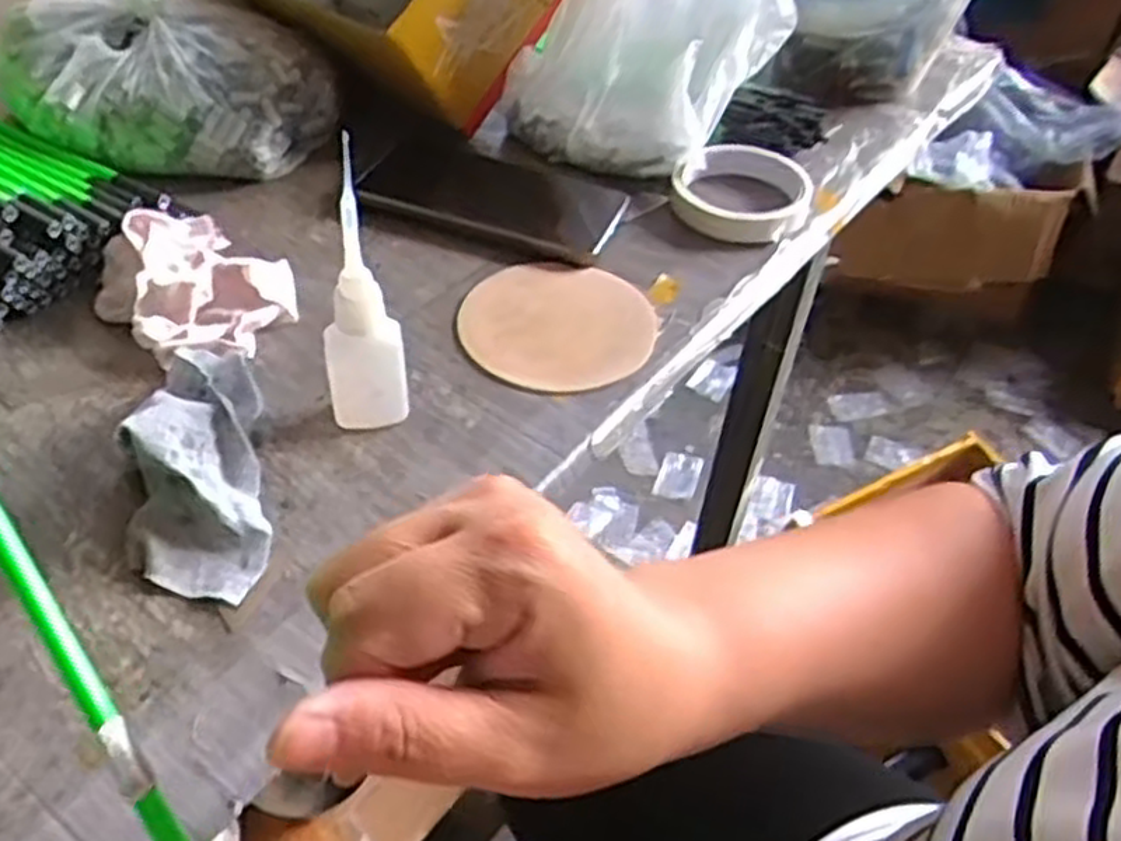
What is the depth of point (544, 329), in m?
0.534
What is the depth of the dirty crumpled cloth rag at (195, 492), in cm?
42.5
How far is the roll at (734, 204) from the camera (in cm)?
61.3
